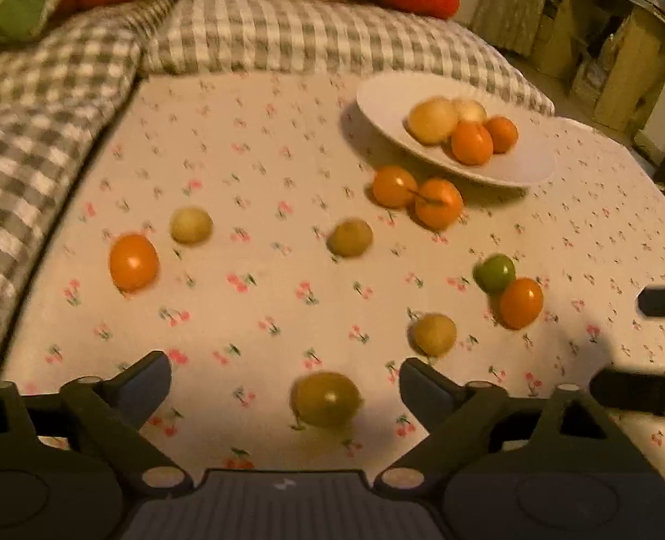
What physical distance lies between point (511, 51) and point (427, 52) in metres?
2.19

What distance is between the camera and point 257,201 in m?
0.30

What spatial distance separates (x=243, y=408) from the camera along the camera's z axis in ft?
0.64

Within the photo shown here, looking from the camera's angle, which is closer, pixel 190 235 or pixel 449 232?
pixel 190 235

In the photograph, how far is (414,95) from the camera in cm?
41.3

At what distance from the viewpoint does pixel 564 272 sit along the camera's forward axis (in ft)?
1.01

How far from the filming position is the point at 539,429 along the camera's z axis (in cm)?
7.0

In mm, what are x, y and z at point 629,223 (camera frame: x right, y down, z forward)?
(369, -55, 400)

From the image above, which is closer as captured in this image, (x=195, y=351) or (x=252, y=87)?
(x=195, y=351)

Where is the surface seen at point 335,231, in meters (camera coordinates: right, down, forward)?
(0.002, -0.026, 0.272)

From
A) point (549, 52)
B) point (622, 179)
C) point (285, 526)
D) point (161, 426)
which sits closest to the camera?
point (285, 526)

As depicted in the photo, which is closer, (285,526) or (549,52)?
(285,526)

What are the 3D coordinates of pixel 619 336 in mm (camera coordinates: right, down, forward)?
(241, 55, 274)

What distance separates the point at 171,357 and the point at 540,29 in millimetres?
2637

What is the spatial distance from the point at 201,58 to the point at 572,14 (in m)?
2.41

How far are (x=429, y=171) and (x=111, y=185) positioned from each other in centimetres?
28.0

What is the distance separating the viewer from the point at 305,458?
0.18 meters

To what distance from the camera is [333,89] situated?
439mm

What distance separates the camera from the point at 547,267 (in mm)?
306

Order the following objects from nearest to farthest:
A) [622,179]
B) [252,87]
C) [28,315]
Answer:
[28,315], [252,87], [622,179]

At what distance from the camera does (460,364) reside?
0.23m

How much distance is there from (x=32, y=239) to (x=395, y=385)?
9.76 inches

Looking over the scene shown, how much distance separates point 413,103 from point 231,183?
22.6 centimetres
